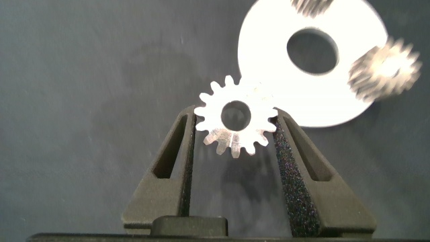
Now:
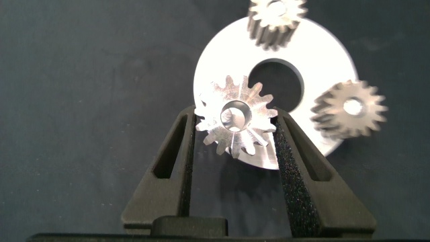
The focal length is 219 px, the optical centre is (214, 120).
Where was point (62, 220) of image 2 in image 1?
[112, 165]
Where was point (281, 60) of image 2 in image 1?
[315, 31]
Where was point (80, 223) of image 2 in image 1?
[128, 169]
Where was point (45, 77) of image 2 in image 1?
[96, 36]
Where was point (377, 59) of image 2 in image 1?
[407, 32]
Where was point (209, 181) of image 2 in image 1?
hidden
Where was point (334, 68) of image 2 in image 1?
[367, 38]
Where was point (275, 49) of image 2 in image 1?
[313, 16]
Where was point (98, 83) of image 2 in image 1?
[145, 43]
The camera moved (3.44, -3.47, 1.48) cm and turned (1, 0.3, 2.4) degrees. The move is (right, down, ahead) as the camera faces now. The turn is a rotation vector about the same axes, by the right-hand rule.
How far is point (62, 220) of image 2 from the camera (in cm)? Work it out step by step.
Same point in image 1: (112, 165)
Lens distortion: small
Corrected for the turn = (112, 165) rotated by (-1, -0.3, -2.4) degrees = (112, 173)
Shift in x = 112 - 62 = 50 px
Pixels from centre = 112 - 214 = -102 px
Depth = (focal length * move right - pixels from centre * move ahead) / shift = (219 * 3.44 - (-102) * 1.48) / 50 = (753.36 - (-150.96)) / 50 = 904.32 / 50 = 18.1 cm
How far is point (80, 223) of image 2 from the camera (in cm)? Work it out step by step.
Same point in image 1: (128, 169)
Lens distortion: small
Corrected for the turn = (128, 169) rotated by (-1, -0.3, -2.4) degrees = (129, 177)
Shift in x = 129 - 80 = 49 px
Pixels from centre = 129 - 214 = -85 px
Depth = (focal length * move right - pixels from centre * move ahead) / shift = (219 * 3.44 - (-85) * 1.48) / 49 = (753.36 - (-125.8)) / 49 = 879.16 / 49 = 17.9 cm
